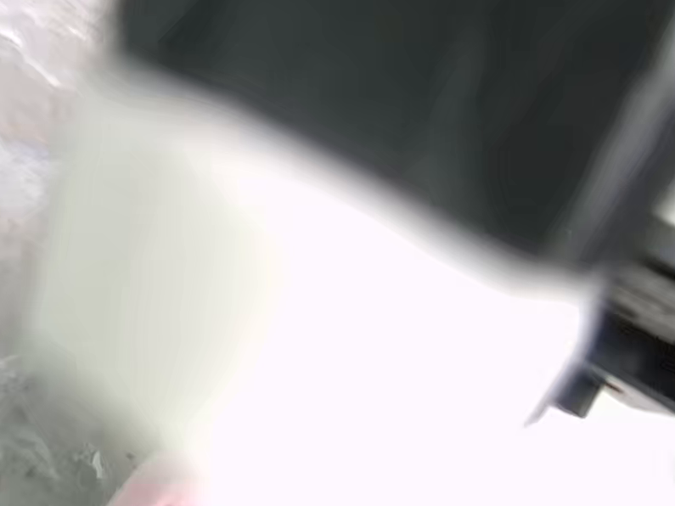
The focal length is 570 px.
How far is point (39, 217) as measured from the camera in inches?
11.48

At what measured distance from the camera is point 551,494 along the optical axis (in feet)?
0.933

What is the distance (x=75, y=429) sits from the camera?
26.2cm

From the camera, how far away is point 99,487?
0.256 m

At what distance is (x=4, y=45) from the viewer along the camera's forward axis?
1.052 feet

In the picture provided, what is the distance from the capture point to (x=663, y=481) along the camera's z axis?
293 millimetres

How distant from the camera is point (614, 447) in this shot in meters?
0.295

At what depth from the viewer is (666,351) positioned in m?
0.109
